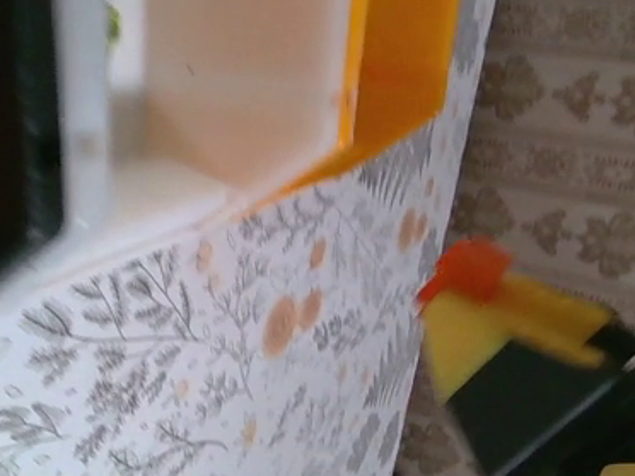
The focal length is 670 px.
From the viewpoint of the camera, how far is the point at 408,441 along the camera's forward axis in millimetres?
808

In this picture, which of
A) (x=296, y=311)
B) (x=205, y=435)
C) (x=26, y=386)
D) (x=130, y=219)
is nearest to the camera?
(x=130, y=219)

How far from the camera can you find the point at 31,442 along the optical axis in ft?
0.779

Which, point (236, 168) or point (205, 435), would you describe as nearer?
point (236, 168)

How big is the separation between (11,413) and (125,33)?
0.465ft

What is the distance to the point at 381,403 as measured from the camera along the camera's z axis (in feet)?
2.126

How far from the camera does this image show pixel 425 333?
0.864ft

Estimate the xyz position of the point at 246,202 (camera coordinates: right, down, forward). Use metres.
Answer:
(-0.026, -0.013, 0.245)

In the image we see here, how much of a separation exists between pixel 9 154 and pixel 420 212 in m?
0.517

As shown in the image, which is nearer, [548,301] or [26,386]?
[26,386]

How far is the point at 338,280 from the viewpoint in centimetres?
47.4

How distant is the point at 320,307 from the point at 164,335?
0.172m

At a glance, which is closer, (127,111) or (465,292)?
(127,111)

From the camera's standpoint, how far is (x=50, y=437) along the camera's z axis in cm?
24.6

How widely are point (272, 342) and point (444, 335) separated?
0.544 feet

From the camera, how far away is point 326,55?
0.710 feet

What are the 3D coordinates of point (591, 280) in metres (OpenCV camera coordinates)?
(0.282, 0.044, 0.709)

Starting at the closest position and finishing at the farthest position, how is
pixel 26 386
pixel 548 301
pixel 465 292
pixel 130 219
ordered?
pixel 130 219 < pixel 26 386 < pixel 465 292 < pixel 548 301

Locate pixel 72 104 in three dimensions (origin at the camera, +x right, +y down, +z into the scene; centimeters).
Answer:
(-4.6, -2.5, 12.2)

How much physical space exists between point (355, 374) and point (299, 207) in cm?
21.6

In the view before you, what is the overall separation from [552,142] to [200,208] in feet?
1.867

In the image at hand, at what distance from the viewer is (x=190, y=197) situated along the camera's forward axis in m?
0.225

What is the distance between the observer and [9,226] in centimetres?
12.3
